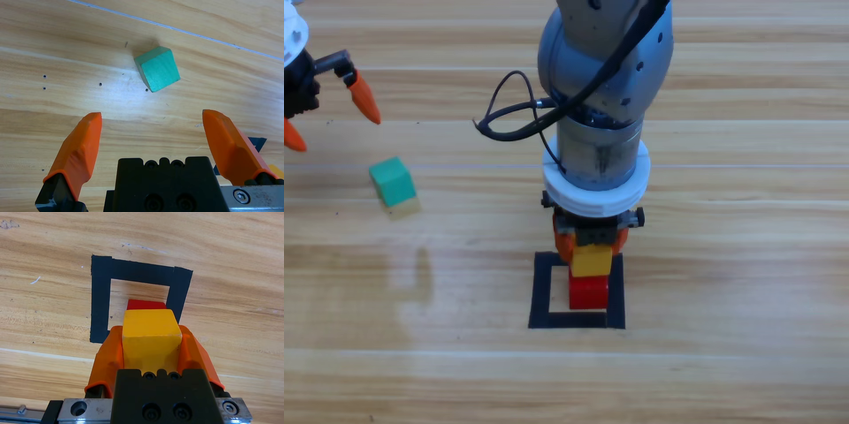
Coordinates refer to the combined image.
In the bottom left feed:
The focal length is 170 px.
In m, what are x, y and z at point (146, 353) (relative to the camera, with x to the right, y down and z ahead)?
(0.003, 0.022, 0.122)

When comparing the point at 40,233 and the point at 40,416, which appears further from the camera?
the point at 40,416

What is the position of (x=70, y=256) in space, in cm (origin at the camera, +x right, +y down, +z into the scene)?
(-7.1, -6.5, 17.1)

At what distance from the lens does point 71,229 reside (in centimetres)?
16.0

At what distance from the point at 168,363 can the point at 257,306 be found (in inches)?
5.39

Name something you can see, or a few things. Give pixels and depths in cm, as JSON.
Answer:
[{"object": "tape square", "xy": [99, 296], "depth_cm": 18.9}, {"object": "red cube", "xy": [146, 304], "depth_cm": 18.3}, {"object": "yellow cube", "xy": [151, 337], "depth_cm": 11.6}]

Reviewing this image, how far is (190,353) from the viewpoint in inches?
4.21

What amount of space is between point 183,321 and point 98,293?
101 millimetres

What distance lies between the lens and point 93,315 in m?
0.199

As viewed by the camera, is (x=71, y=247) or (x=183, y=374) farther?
(x=71, y=247)

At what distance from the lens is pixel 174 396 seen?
0.070 metres

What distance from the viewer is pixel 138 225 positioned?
15.9 centimetres

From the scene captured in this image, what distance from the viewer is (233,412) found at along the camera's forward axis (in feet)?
0.249

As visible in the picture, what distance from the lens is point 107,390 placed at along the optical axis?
9.1 centimetres

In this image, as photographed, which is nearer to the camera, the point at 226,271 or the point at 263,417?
the point at 226,271

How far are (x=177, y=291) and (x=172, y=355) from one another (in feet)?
0.280

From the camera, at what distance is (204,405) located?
0.218ft

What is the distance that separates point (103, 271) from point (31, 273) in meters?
0.075
